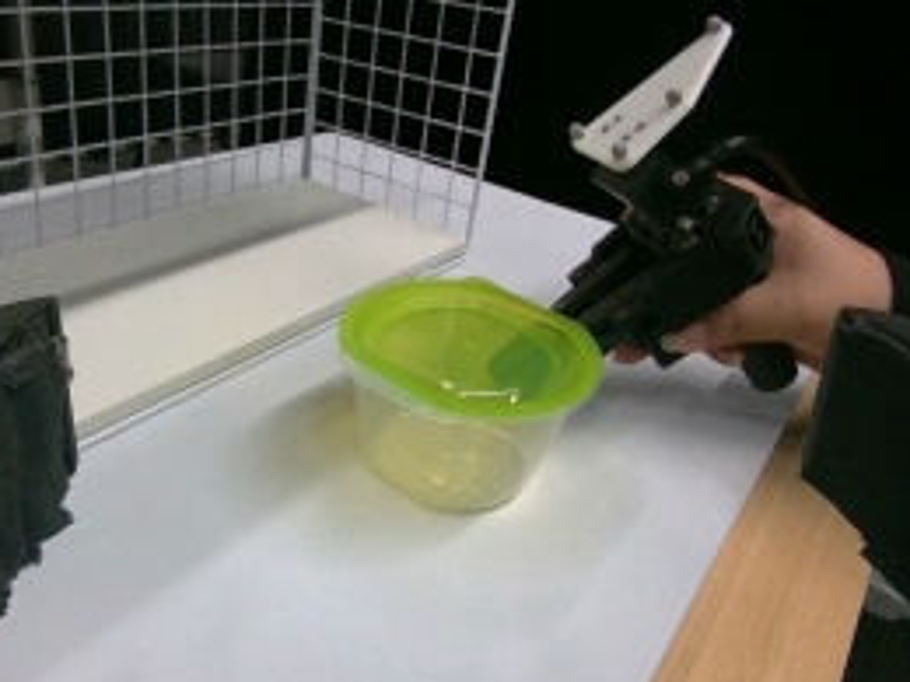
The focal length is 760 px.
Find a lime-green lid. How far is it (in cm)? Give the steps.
Pixel: (467, 347)
Opposite edges: (341, 347), (596, 347)
Apparent span = 596 − 341 = 255 px
Physical span ≈ 10.6 cm
Depth = focal length × physical span ÷ apparent span = 760 × 10.6 ÷ 255 = 31.6 cm
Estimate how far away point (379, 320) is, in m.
0.329
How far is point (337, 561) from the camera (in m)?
0.276
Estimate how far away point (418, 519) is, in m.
0.301
